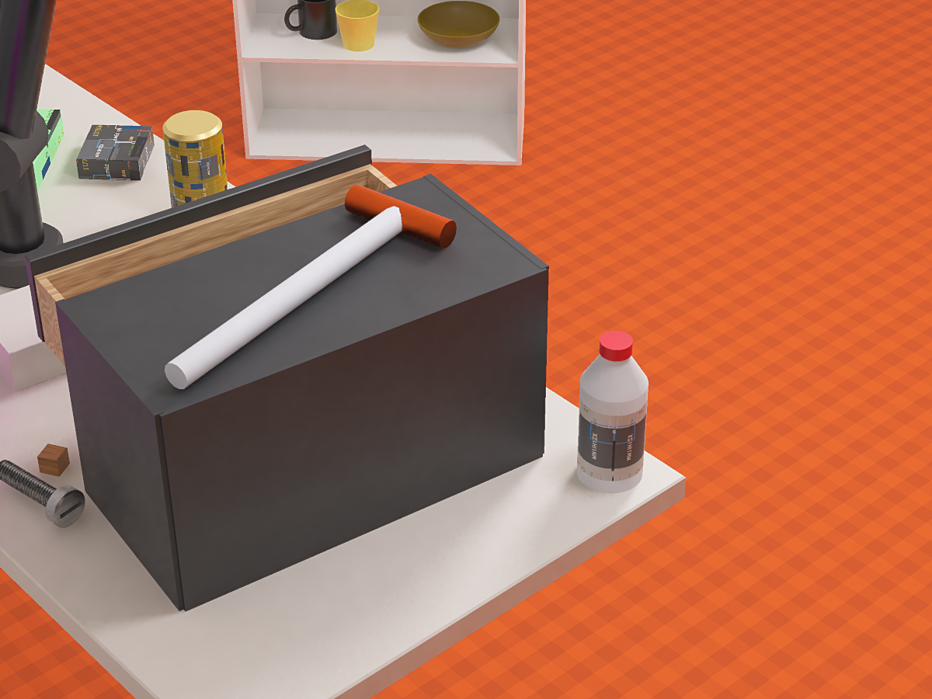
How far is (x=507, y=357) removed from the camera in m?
1.752

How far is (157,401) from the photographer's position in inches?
61.73

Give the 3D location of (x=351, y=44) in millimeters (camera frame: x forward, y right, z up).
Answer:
(3764, -225, 599)

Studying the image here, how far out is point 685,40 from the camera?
14.124 ft

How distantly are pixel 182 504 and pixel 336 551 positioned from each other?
0.185 m

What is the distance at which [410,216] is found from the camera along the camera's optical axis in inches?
69.02

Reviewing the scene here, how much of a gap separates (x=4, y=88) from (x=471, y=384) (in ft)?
1.980

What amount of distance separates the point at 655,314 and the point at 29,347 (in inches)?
66.97

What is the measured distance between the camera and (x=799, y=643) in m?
2.761

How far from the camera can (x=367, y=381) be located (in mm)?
1666

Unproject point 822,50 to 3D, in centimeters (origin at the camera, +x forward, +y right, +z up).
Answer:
(426.1, 79.2, 66.4)

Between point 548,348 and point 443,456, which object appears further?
point 548,348

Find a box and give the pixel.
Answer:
(115, 152)

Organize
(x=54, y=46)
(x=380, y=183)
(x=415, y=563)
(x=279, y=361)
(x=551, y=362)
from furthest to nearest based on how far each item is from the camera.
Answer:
1. (x=54, y=46)
2. (x=551, y=362)
3. (x=380, y=183)
4. (x=415, y=563)
5. (x=279, y=361)

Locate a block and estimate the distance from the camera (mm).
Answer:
(53, 460), 1818 mm

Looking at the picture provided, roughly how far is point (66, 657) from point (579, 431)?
122.2cm

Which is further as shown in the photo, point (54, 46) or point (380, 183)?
point (54, 46)

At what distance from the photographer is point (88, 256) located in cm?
179.3

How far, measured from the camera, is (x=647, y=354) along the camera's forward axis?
10.944 feet
